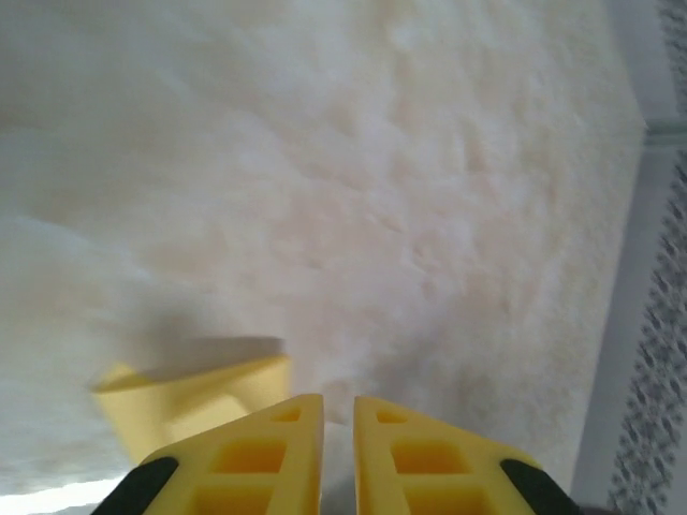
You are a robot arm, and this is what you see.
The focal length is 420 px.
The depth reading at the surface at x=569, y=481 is 24.4 in.
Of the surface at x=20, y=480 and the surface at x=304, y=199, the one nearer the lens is the surface at x=20, y=480.
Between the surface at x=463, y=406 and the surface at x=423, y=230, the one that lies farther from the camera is the surface at x=463, y=406.
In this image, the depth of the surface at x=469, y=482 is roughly 2.3 in.
